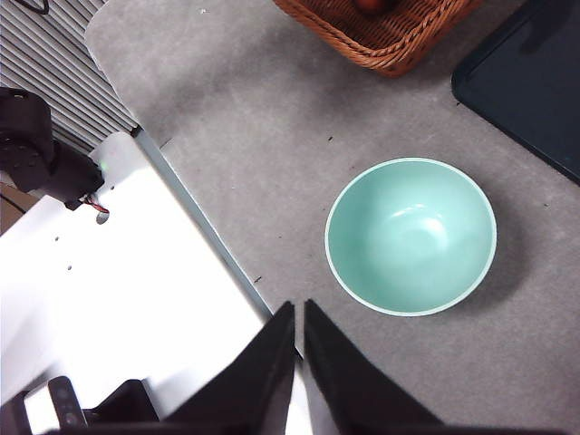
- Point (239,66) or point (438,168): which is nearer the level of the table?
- point (239,66)
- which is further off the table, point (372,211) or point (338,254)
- point (338,254)
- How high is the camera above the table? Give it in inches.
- 13.5 inches
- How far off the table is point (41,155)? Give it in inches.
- 3.8 inches
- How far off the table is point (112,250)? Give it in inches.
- 0.0 inches
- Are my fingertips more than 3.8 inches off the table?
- yep
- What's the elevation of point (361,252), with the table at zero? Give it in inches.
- 0.7 inches
